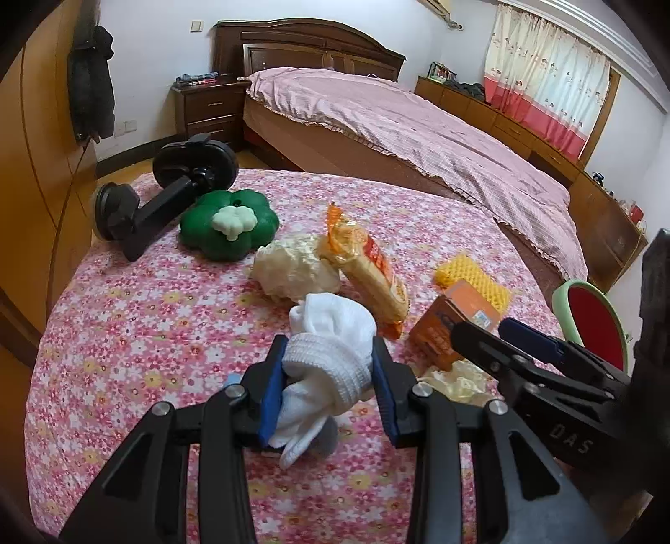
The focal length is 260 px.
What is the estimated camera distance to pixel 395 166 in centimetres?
79.6

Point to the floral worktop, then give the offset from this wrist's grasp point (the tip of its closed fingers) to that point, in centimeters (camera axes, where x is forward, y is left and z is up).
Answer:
(146, 335), offset (1.6, 13.3, -0.7)

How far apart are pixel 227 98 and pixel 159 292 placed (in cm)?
156.2

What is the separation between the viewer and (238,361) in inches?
6.05

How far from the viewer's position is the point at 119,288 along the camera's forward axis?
0.535 feet

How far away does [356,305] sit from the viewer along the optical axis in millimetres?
114

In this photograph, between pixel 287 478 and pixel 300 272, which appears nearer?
pixel 287 478

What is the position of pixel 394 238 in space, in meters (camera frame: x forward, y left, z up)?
(0.273, -0.068, 0.042)

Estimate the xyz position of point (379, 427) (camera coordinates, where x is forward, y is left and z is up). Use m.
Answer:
(0.140, -0.030, -0.094)

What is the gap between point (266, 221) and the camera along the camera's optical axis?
0.221m

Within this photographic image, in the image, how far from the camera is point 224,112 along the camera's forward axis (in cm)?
123.5

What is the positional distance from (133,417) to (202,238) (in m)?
0.151

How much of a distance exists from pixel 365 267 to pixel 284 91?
4.653ft

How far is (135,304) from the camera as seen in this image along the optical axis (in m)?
0.159

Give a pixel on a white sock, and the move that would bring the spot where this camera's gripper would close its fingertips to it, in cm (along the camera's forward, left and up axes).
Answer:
[331,360], offset (-4.4, 0.0, 0.6)

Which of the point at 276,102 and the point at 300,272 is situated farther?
the point at 276,102

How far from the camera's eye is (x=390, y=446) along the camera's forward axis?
0.132 m

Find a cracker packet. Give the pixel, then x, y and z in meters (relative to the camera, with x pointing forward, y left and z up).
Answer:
[369,271], at (0.169, -0.024, 0.003)

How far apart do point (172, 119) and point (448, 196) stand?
1766mm

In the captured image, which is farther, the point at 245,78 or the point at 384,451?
the point at 245,78
